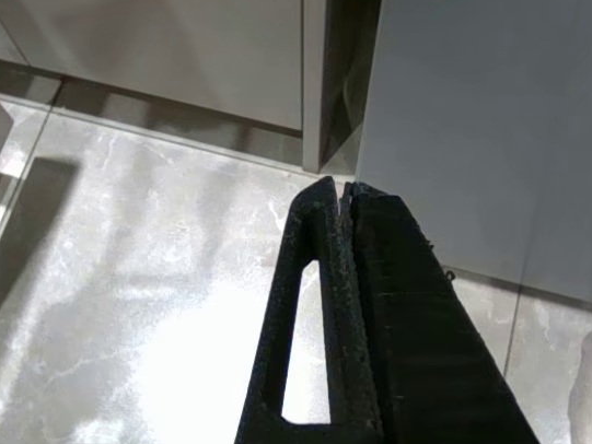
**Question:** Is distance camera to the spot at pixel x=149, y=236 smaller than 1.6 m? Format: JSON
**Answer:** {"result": true}

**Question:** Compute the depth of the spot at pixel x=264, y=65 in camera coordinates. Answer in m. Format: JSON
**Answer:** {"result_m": 0.634}

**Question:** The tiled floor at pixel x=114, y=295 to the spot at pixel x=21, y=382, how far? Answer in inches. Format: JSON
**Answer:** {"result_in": 5.4}

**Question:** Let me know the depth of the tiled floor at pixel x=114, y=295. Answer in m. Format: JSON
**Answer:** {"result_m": 0.810}

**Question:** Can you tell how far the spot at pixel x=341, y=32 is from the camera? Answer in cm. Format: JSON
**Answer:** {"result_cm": 60.0}

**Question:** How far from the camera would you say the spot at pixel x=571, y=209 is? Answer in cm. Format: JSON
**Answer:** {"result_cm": 54.6}

